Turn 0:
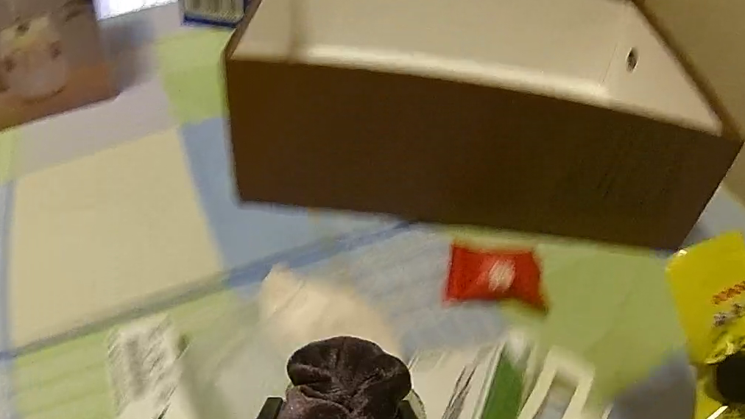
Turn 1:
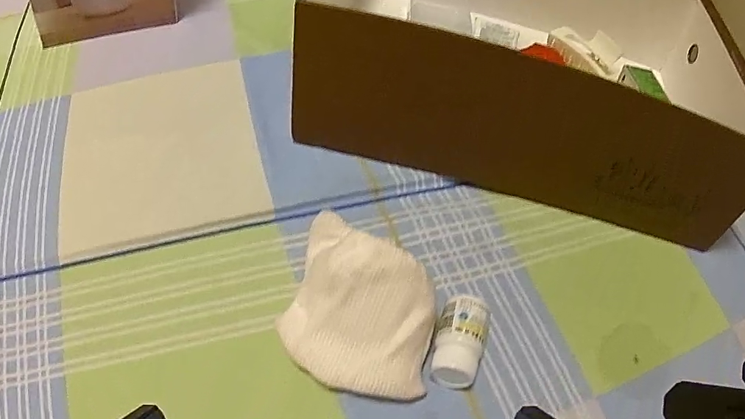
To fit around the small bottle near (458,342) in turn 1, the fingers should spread 2.9 cm.
